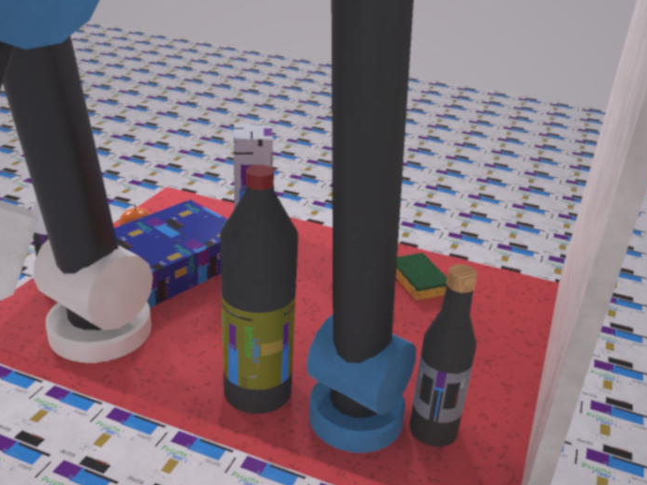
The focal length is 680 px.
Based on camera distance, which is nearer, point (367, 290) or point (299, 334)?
point (367, 290)

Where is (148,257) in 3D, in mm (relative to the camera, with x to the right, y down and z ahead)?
(-266, 22, 1038)

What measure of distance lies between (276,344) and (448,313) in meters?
0.205

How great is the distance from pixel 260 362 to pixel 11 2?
56.1 cm

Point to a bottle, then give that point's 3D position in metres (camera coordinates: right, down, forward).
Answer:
(446, 363), at (0.136, 0.134, 0.755)

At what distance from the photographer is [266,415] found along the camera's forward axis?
2.783ft

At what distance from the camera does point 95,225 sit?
2.765 ft

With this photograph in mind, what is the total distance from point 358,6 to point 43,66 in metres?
0.369

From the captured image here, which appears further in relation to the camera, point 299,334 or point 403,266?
point 403,266

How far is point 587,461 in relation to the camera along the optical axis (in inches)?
79.03

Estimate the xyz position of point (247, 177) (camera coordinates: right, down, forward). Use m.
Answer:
(-0.081, -0.069, 0.726)

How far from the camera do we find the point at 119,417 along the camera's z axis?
2.056 metres

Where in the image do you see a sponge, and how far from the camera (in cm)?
[420, 276], 110.0 cm

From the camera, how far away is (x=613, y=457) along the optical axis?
2026mm

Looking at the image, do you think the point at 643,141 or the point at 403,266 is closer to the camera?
the point at 643,141

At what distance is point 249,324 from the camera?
78.0 centimetres

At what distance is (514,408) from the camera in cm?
88.3

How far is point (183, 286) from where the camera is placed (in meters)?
1.061

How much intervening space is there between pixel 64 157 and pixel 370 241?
0.372 m
